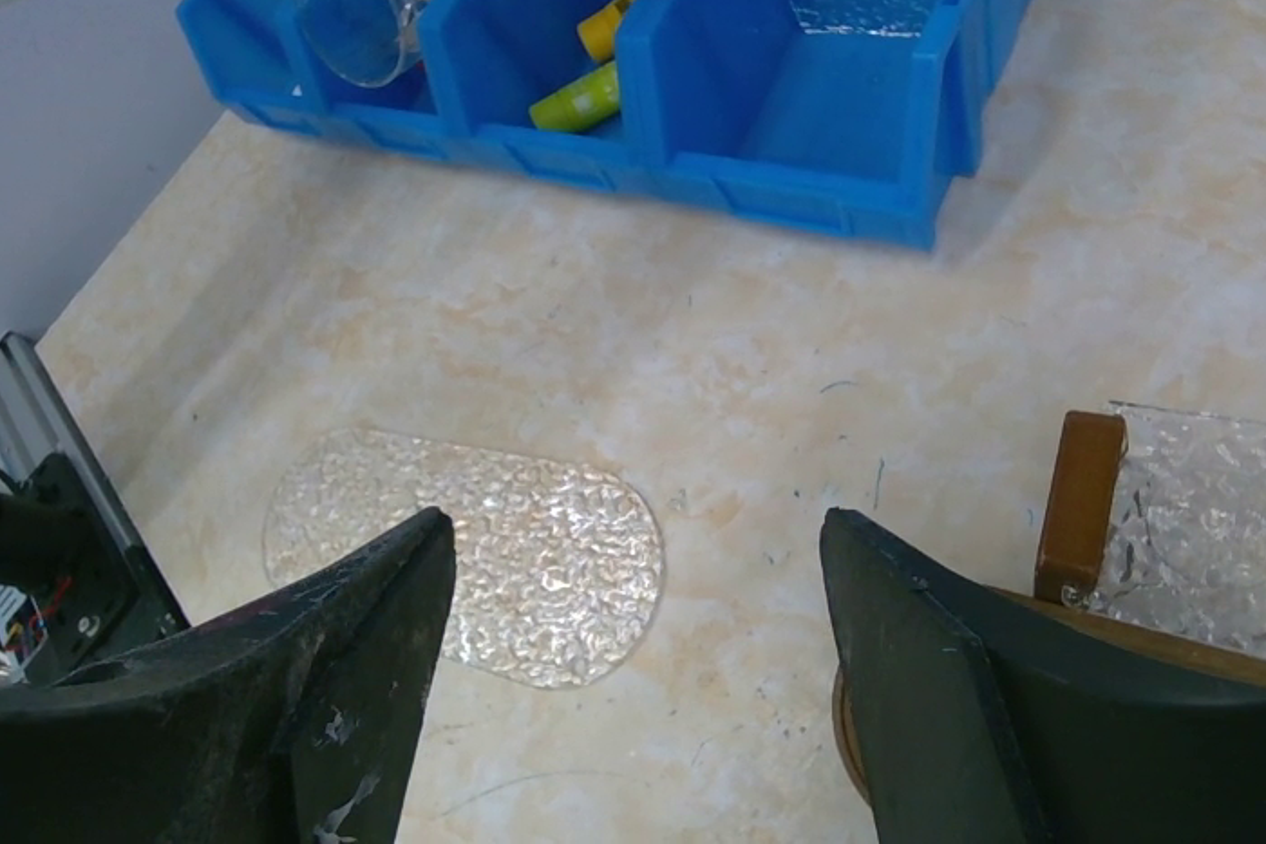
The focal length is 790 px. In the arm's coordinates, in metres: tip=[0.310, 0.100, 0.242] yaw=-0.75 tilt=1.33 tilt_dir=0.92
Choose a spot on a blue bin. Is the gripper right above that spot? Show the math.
Blue bin: pixel (798, 121)
Spot straight below the gripper: (849, 672)
Error right in the image ~ 0.006 m (as if seen from straight overhead; perspective puts the point's pixel left of the landing spot)
Error up in the image ~ 0.306 m
Image right, in the arm's axes = (cos(yaw), sin(yaw)) = (cos(-0.75), sin(-0.75)) = (0.732, -0.682)
Image up, in the arm's axes = (-sin(yaw), cos(yaw)) = (0.682, 0.732)
Move = error right * image right + error up * image up = 0.006 * (0.732, -0.682) + 0.306 * (0.682, 0.732) = (0.213, 0.220) m
New position = tip + move = (0.310, 0.100) + (0.213, 0.220) = (0.523, 0.320) m
Length of the move = sqrt(0.213**2 + 0.220**2) = 0.306 m
Lined up (within 0.02 m)? 0.306 >= 0.02, so no
